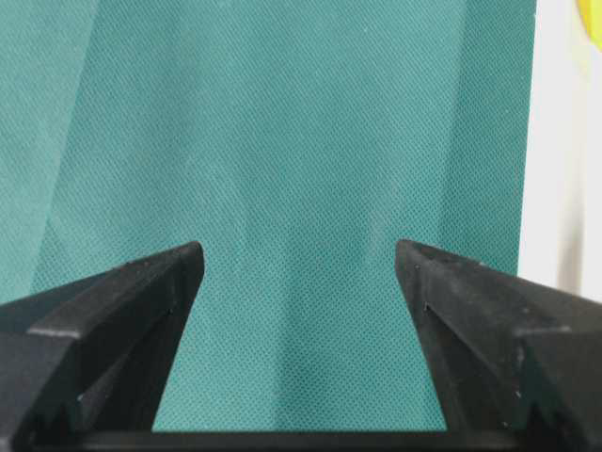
farther object (the spot at pixel (180, 411) | the spot at pixel (529, 292)) ... The spot at pixel (180, 411)
farther object (the spot at pixel (228, 177) | the spot at pixel (437, 374)) ... The spot at pixel (228, 177)
estimated depth of the spot at pixel (275, 238) ... 8.5 inches
point-to-point distance the spot at pixel (180, 411)–the spot at pixel (228, 177) ... 3.2 inches
true distance the spot at pixel (372, 223) to the spot at pixel (245, 382) ... 2.8 inches
measured depth of the spot at pixel (372, 223) ... 8.7 inches
distance camera to the spot at pixel (245, 382) ... 8.1 inches
distance between the spot at pixel (275, 238) and the spot at pixel (437, 374) ... 3.9 inches
